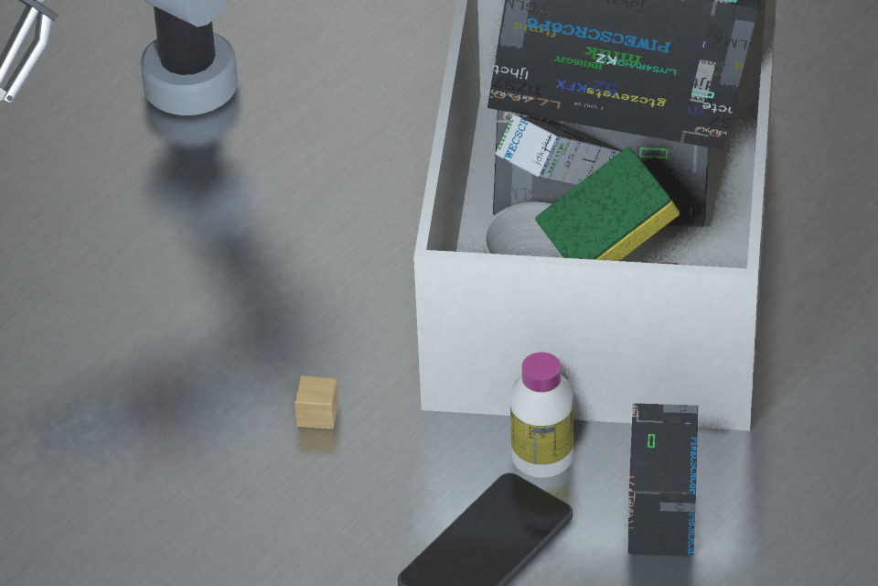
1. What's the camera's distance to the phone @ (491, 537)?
That's 8.4 ft.
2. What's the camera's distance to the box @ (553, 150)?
That's 8.8 ft.
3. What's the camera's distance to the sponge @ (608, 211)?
That's 8.7 ft.
